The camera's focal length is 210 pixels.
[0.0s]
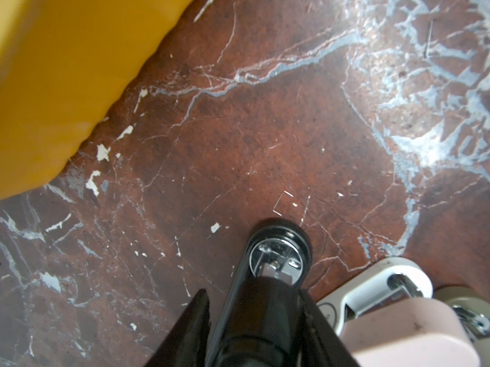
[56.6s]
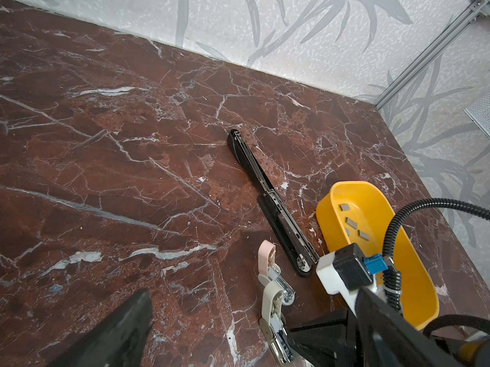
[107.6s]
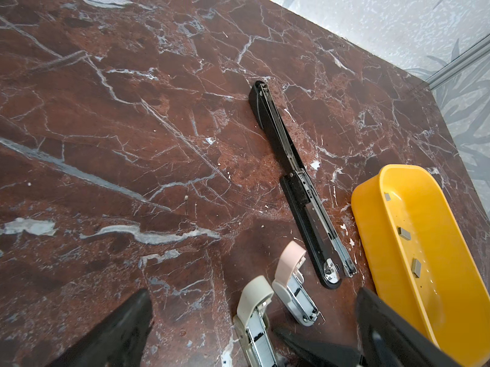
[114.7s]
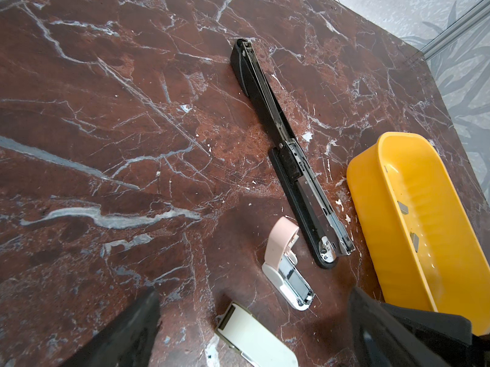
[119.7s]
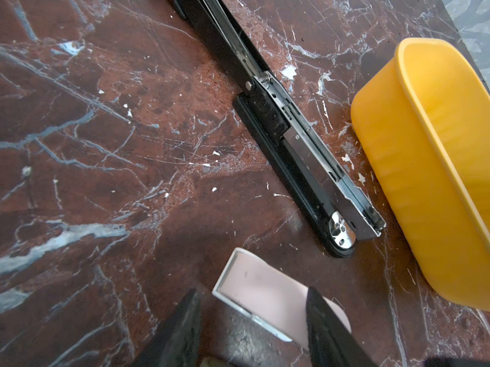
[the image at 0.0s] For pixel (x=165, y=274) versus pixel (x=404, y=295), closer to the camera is pixel (x=404, y=295).
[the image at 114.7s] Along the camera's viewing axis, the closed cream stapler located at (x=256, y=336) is 0.161m out.
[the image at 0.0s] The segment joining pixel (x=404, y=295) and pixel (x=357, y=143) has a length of 0.080m.
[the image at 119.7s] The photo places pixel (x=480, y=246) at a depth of 0.141m.
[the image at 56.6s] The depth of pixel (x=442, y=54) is 0.677m.
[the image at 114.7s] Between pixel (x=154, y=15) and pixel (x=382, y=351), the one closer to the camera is pixel (x=382, y=351).
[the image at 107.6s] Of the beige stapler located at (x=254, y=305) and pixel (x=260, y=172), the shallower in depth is the beige stapler located at (x=254, y=305).
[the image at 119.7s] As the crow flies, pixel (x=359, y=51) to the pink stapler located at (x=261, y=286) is 0.307m.
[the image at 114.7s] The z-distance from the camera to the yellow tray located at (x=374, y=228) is 0.260m.
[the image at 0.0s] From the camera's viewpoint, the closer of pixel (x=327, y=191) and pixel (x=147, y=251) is pixel (x=327, y=191).
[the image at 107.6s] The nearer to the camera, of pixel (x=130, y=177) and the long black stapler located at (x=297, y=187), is pixel (x=130, y=177).
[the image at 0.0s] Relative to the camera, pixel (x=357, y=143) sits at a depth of 0.096m.
